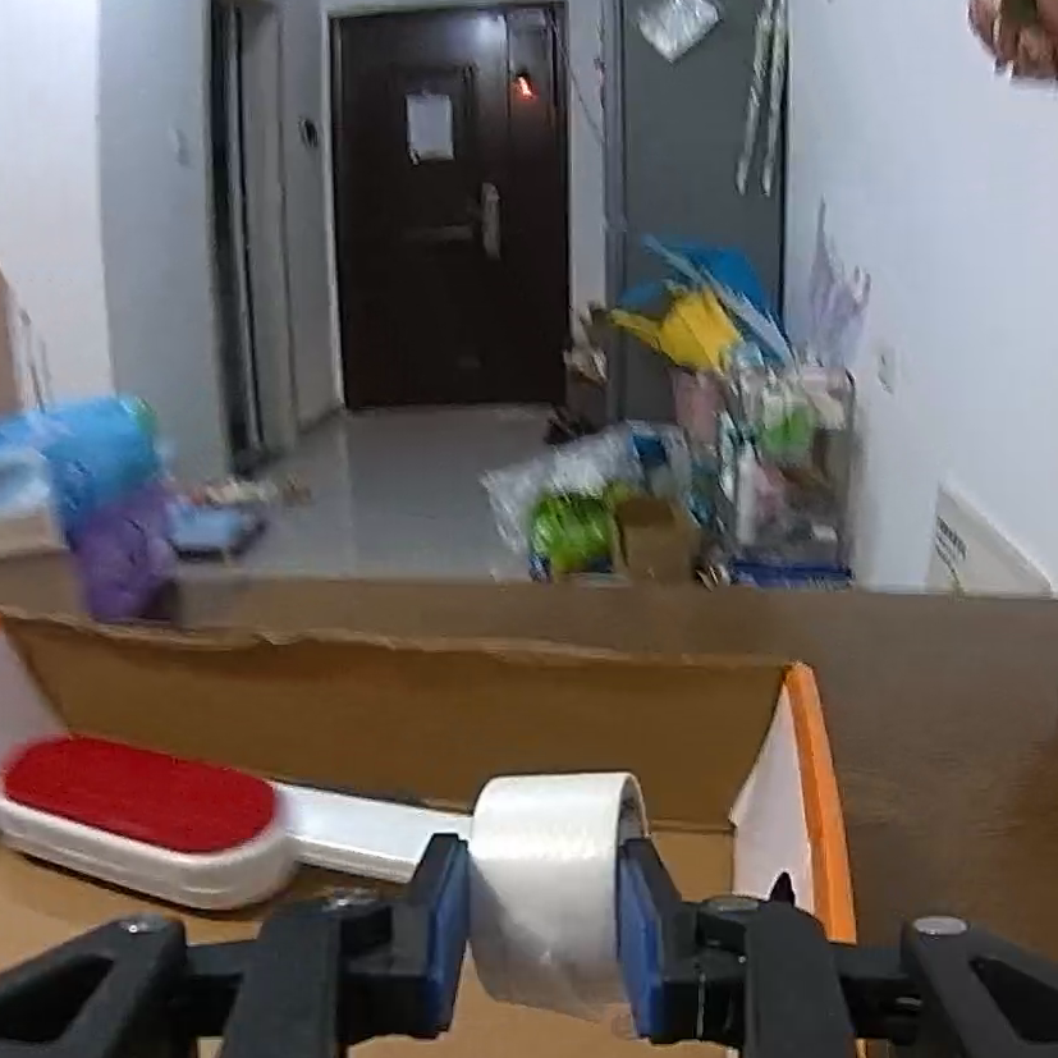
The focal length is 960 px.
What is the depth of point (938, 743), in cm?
39.1
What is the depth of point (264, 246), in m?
3.69
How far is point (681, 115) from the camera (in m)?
2.55
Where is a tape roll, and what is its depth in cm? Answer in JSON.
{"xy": [541, 846], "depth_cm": 13.5}
